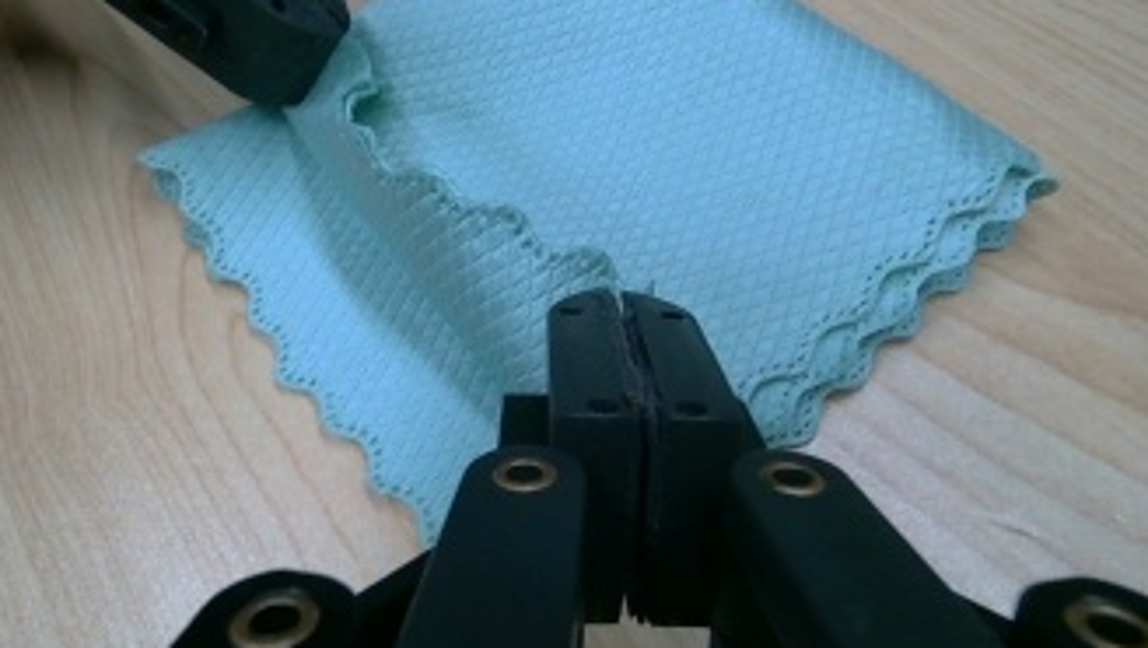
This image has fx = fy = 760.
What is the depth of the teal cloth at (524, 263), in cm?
14.4
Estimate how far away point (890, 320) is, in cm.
12.6
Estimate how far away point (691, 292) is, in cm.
12.8
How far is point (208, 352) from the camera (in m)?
0.137
